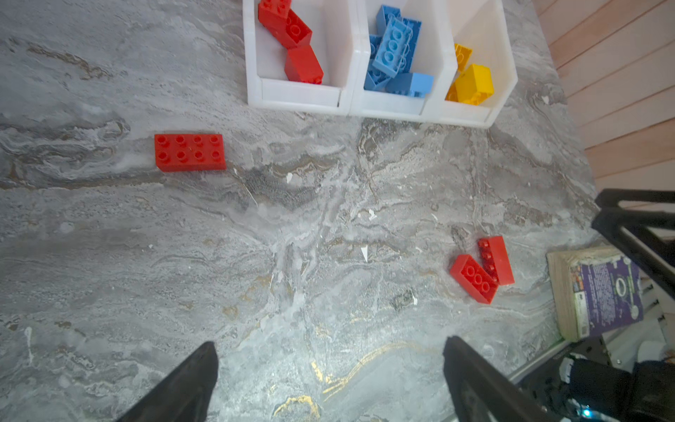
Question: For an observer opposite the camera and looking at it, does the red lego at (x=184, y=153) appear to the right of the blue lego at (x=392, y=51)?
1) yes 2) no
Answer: 1

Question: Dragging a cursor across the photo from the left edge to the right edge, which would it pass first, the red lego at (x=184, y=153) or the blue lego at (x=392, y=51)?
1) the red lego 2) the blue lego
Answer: 1

